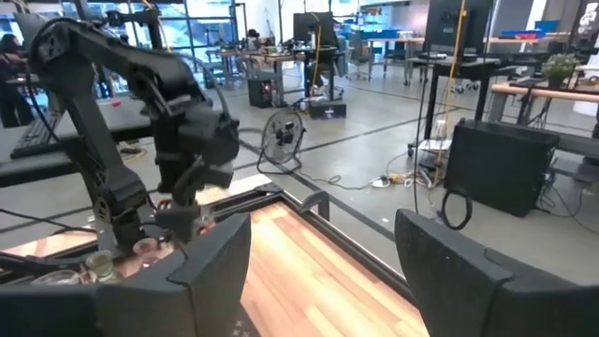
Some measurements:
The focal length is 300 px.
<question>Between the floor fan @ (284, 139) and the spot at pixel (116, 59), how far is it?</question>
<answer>256.0 centimetres</answer>
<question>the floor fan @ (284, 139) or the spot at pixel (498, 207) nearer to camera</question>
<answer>the spot at pixel (498, 207)</answer>
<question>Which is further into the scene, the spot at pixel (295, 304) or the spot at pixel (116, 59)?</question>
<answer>the spot at pixel (295, 304)</answer>
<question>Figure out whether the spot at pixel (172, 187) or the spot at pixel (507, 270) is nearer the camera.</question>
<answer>the spot at pixel (507, 270)</answer>
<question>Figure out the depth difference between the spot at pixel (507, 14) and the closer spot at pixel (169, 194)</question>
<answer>394.4 centimetres</answer>
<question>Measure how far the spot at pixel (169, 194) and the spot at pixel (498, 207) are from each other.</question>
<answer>246.5 centimetres</answer>
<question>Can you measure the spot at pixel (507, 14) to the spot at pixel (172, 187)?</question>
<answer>562.5 centimetres</answer>
